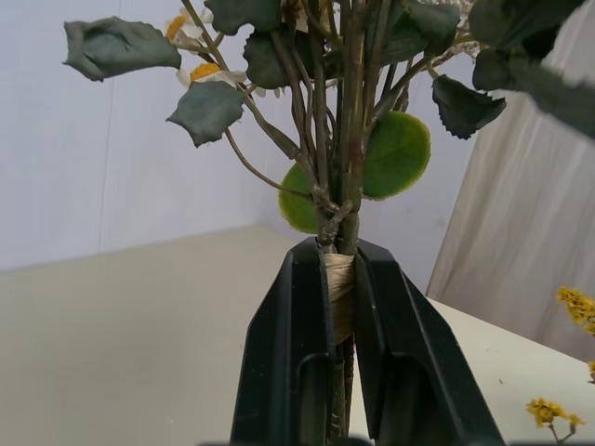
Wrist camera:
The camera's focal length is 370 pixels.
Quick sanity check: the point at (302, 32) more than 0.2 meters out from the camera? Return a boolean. False
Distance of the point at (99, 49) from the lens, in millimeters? 90 millimeters
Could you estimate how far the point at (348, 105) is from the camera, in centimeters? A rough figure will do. 9 centimeters
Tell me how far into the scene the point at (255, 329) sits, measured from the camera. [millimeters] 69 millimeters
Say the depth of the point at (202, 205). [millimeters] 766 millimeters
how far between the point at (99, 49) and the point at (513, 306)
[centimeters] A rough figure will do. 108 centimeters
